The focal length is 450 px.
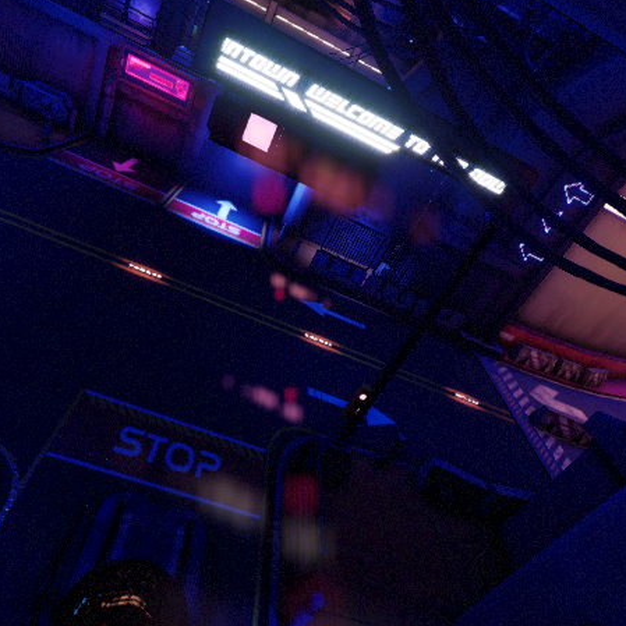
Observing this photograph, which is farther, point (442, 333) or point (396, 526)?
point (442, 333)

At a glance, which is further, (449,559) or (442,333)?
(442,333)

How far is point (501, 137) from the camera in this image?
66.2 feet

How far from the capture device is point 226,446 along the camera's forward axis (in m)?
9.62

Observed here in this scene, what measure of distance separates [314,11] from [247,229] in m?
13.8

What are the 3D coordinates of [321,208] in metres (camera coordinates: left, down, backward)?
(-0.34, -5.25, -23.12)

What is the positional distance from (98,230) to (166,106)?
35.6 feet

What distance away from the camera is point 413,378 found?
16526 millimetres

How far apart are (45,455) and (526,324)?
2303cm

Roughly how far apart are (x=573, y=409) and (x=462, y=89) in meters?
15.4

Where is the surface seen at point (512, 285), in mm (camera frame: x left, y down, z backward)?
(-9469, -1256, -22182)

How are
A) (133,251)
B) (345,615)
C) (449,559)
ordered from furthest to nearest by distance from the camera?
(133,251)
(449,559)
(345,615)

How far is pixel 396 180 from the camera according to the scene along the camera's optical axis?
22.6m

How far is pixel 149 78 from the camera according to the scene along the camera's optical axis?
70.0ft

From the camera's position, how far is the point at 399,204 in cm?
2319

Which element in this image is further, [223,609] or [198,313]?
[198,313]

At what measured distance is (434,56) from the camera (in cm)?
428

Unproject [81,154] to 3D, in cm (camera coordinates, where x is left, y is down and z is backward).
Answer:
(1060, -719, -2011)

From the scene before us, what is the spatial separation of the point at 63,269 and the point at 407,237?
50.1 feet

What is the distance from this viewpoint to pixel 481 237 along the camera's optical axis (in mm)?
7691

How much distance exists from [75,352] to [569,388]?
2330 cm

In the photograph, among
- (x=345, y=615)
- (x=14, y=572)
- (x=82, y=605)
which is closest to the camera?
(x=82, y=605)

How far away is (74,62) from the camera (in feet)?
69.7
